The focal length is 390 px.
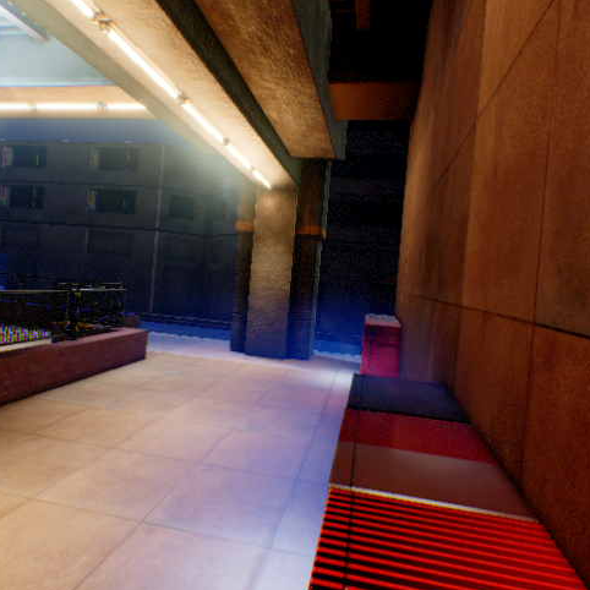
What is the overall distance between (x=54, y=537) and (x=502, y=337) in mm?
4814

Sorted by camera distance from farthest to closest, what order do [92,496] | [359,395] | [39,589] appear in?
[92,496], [39,589], [359,395]

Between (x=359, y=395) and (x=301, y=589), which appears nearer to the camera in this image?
(x=359, y=395)

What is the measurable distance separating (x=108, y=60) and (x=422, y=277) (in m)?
7.14

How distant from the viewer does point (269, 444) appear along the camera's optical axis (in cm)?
693

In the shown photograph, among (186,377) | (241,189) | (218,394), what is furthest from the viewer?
(241,189)

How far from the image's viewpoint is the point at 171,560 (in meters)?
4.05

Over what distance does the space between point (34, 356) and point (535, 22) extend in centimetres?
970

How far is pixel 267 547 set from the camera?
433cm

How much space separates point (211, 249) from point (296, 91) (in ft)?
71.4

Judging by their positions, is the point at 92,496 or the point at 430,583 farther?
the point at 92,496

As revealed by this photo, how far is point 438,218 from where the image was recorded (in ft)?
15.4

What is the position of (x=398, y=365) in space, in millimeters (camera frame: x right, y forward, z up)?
(2340, 8855, -1573)

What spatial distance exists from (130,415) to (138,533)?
3.70 metres

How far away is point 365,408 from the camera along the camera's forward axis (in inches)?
112

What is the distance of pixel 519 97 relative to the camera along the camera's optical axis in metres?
2.15

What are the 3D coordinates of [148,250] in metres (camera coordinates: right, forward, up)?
(-10.21, 27.47, 3.17)

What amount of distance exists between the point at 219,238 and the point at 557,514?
27.3m

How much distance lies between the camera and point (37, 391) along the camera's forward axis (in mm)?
8562

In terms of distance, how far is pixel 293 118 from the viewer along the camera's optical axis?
9.38 m

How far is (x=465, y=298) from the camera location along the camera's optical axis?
3051 millimetres

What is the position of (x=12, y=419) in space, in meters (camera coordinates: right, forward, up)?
(-5.06, 7.19, -2.22)

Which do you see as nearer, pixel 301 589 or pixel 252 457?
pixel 301 589
